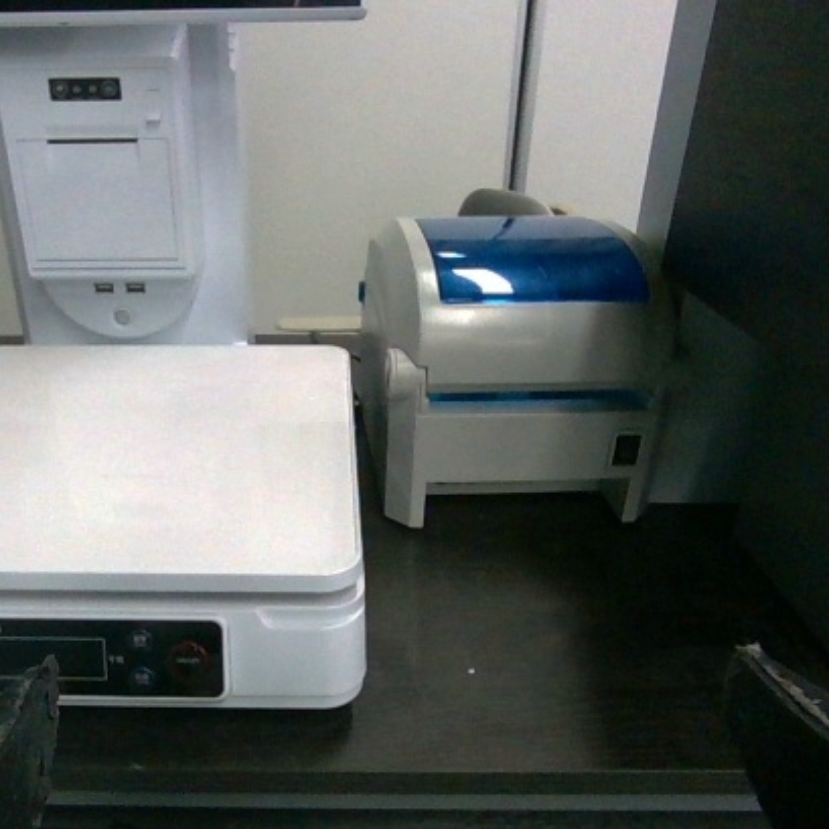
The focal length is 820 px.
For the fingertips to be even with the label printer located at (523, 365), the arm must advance 39 cm.
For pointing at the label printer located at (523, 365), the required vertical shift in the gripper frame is down.
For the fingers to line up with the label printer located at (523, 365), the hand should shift 11 cm right.
